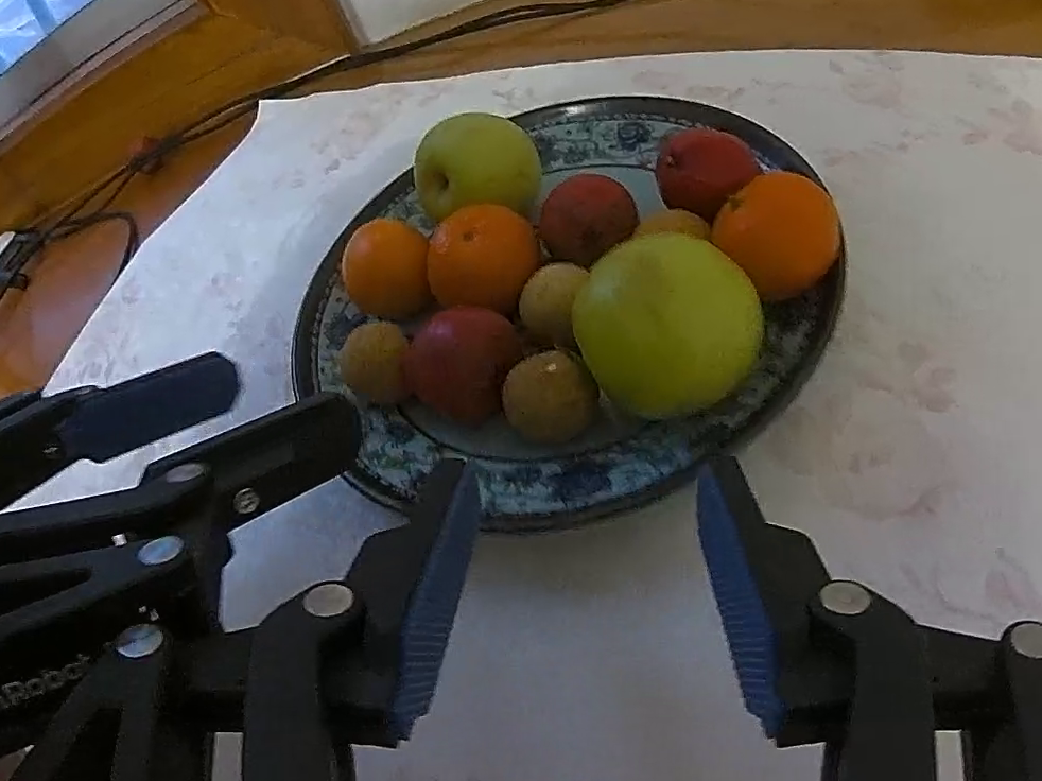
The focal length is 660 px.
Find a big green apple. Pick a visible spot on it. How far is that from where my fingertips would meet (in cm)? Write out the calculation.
Where the fingertips would meet: at (598, 488), depth ≈ 12.9 cm
Big green apple: at (670, 329), depth ≈ 14.1 cm
Forward = object depth - fingertip depth = 14.1 - 12.9 = 1.2 cm
Right of the fingertips ≈ 1.6 cm
Down from the fingertips ≈ -3.2 cm
Straight-line distance = √(forward² + right² + down²) = √(1.2² + 1.6² + (-3.2)²) = 3.8 cm
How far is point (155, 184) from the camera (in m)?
0.401
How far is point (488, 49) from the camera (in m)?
0.377
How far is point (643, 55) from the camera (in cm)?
32.5
